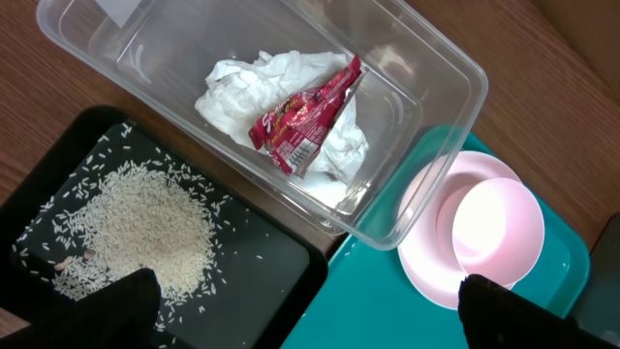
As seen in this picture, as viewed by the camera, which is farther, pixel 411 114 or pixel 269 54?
pixel 411 114

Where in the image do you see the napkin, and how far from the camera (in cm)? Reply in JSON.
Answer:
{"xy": [243, 88], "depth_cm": 29.9}

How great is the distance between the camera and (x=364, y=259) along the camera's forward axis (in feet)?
1.19

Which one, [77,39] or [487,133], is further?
[487,133]

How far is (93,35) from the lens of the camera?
0.29 meters

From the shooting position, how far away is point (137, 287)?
0.08 meters

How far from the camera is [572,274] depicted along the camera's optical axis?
1.365ft

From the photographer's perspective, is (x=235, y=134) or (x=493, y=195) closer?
(x=235, y=134)

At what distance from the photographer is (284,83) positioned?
304 mm

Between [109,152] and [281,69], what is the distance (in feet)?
0.61

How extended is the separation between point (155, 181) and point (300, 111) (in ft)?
0.53

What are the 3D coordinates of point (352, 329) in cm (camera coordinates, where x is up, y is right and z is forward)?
(-17.5, 4.6, 35.8)

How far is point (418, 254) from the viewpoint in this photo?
37.1cm

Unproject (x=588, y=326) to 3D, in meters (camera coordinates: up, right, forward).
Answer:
(-0.186, 0.343, 0.386)

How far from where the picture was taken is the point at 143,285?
0.09 metres

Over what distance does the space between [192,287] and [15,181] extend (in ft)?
0.63

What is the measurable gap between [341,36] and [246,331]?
1.106 ft

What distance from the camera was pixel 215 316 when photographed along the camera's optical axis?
12.91 inches
